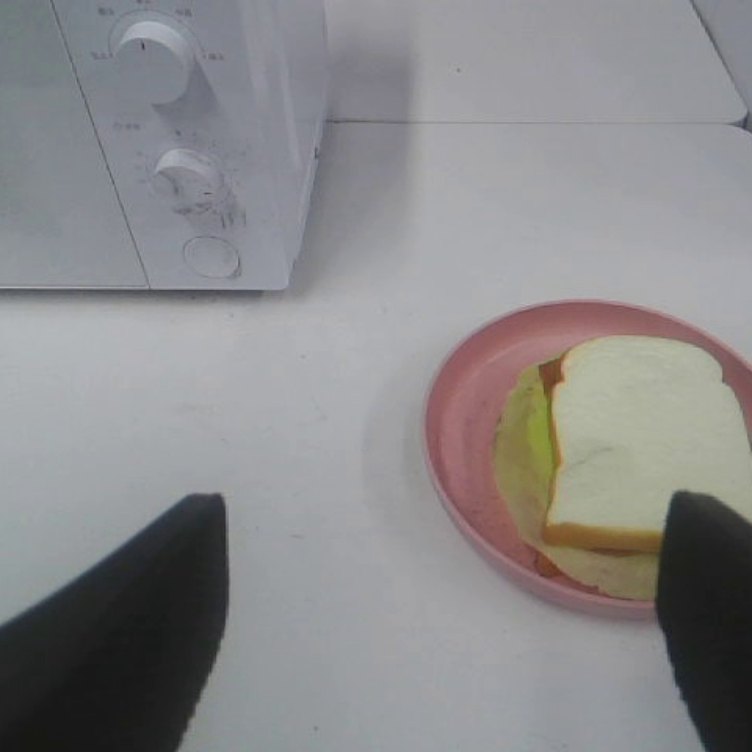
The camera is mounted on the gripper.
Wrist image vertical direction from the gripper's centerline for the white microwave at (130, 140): Up
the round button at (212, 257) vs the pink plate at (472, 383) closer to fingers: The pink plate
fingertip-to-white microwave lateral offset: Left by 170 mm
